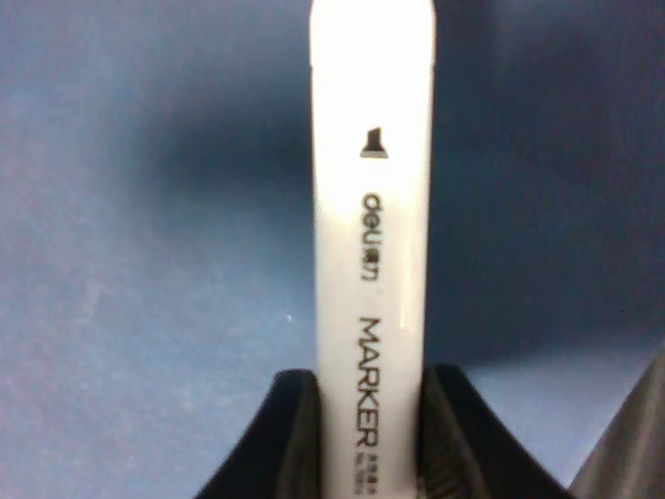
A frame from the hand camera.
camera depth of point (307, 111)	13.6 centimeters
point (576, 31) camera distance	12.4 centimeters
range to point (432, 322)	14.2 centimeters
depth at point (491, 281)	13.9 centimeters
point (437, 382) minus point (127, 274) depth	-4.5 centimeters
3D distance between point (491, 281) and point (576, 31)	4.6 centimeters
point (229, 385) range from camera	15.3 centimeters
